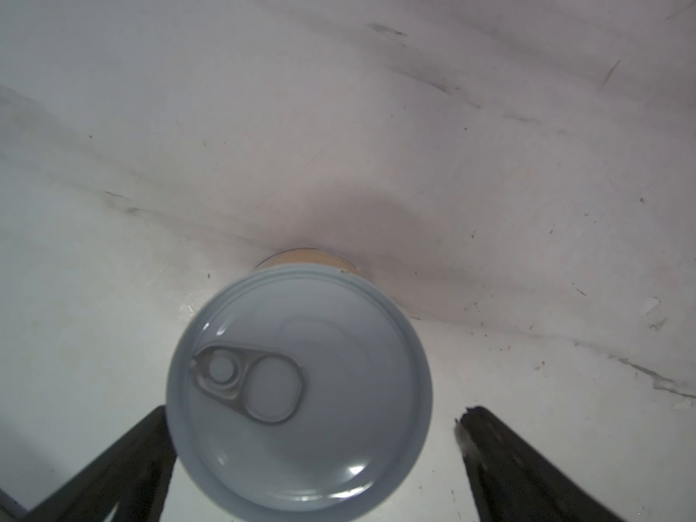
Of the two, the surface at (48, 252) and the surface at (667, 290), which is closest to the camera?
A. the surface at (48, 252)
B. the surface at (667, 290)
A.

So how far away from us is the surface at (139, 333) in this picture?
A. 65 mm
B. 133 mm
B.

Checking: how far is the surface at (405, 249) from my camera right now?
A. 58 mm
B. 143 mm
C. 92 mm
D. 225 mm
B.

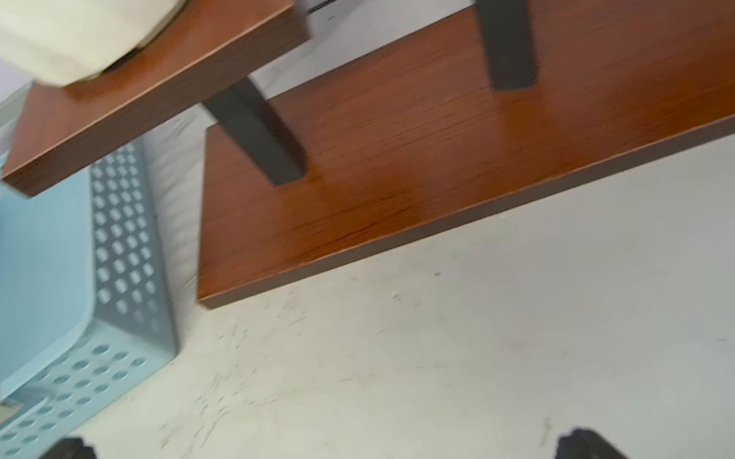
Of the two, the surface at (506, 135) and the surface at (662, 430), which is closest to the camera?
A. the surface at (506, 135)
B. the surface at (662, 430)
B.

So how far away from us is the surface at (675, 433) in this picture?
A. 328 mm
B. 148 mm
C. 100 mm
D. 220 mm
D.

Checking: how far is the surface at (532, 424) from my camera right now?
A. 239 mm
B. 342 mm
A.

